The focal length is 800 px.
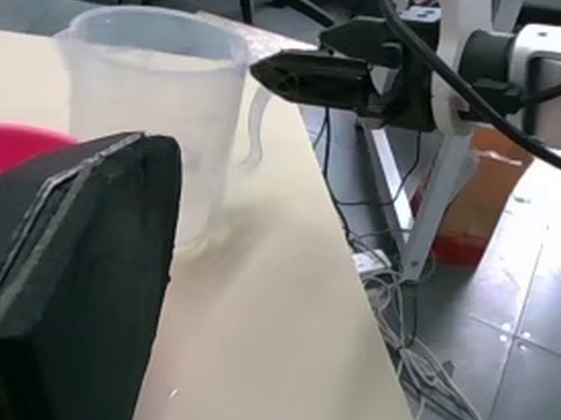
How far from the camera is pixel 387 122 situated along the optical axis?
0.472 metres

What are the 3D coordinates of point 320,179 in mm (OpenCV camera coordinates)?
(27, -20, 515)

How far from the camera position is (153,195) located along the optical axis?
9.4 cm

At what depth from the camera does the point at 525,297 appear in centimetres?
158.2

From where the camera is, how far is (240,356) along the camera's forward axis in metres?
0.401

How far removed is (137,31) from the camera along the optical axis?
0.441 meters

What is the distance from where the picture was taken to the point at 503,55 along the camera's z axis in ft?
1.366

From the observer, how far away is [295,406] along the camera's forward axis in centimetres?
37.7

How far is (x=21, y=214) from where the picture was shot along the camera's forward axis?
0.074 m

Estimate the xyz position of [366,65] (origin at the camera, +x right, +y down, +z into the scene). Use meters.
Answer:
(0.050, -0.082, 0.450)

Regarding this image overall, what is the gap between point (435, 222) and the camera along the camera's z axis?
146.8cm

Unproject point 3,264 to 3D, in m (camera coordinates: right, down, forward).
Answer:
(-0.022, 0.004, 0.068)

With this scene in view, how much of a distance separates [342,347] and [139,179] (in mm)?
341
